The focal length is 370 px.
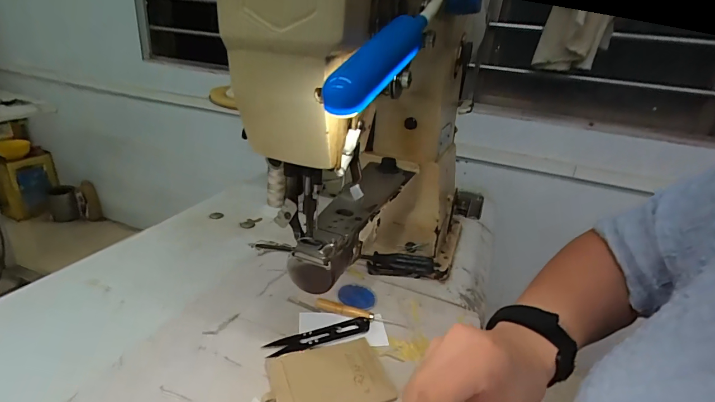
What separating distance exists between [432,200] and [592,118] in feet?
3.01

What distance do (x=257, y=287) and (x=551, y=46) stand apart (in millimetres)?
1173

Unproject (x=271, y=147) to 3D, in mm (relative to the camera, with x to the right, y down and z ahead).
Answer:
(-57, -35, 242)

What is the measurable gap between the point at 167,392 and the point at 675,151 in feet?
4.38

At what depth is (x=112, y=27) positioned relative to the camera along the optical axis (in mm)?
1249

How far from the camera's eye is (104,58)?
4.399 feet

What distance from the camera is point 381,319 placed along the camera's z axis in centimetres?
44.5

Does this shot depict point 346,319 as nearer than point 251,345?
No

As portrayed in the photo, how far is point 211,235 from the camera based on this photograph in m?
0.57

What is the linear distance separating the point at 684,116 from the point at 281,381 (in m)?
1.30

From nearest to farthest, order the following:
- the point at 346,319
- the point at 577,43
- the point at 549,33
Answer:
1. the point at 346,319
2. the point at 577,43
3. the point at 549,33

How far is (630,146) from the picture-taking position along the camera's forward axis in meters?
1.10

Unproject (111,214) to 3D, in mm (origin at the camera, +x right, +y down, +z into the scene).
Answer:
(-1167, 63, 1738)

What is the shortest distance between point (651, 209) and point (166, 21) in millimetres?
1354

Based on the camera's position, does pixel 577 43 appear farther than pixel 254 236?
Yes

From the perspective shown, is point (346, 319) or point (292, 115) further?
point (346, 319)

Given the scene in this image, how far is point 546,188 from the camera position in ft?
3.73

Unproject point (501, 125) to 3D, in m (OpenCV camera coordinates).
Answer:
(0.452, -0.237, 1.161)

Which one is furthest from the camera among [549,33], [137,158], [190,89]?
[137,158]

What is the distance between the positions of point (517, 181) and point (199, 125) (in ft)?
3.61

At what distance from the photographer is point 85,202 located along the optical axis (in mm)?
1673

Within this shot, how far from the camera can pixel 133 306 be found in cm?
41.3

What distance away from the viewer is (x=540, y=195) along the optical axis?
1.14m
